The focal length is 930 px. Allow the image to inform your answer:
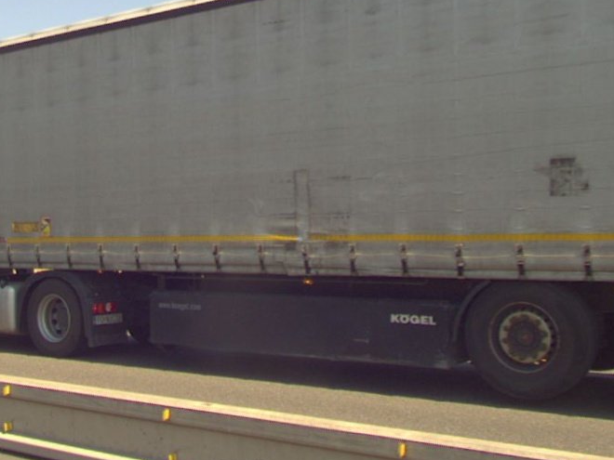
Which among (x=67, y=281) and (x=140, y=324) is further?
(x=67, y=281)

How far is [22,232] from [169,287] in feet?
6.62

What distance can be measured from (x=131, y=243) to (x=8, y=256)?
218 cm

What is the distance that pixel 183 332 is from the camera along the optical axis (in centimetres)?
1180

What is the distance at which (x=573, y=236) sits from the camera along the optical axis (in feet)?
26.1

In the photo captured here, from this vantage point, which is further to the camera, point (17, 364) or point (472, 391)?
point (17, 364)

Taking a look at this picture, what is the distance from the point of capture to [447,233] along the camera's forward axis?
8483mm

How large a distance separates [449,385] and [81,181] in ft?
15.6

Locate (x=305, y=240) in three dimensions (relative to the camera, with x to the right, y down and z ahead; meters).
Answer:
(-0.03, 0.10, 9.21)

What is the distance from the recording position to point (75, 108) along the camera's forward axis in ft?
35.4

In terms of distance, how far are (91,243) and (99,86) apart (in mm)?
1805

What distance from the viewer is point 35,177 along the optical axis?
11171mm

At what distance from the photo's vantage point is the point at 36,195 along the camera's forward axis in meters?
11.2

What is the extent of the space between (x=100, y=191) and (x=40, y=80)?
66.9 inches

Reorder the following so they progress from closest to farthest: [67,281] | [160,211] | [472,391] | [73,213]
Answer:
[472,391] < [160,211] < [73,213] < [67,281]

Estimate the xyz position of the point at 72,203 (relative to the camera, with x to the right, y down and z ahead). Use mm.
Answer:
(-2808, -321, 10843)

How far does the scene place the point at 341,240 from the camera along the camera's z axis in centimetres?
901

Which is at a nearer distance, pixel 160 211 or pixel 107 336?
pixel 160 211

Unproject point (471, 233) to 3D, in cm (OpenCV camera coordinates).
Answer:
(137, 3, 837)

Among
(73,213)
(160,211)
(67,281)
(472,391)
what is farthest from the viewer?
(67,281)

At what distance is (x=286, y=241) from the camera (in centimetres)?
934

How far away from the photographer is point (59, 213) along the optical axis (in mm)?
10993

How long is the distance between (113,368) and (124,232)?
1.52 metres
